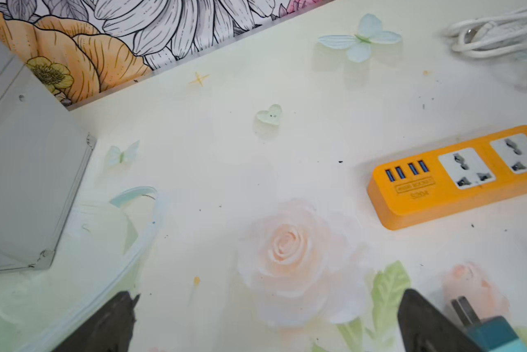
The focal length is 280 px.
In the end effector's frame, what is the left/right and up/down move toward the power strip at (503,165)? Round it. The alignment correction needed for the power strip at (503,165) in the gripper's frame is 21 cm to the right and 3 cm down.
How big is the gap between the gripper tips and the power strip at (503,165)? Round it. The straight-line distance between the gripper tips and the power strip is 26 cm.
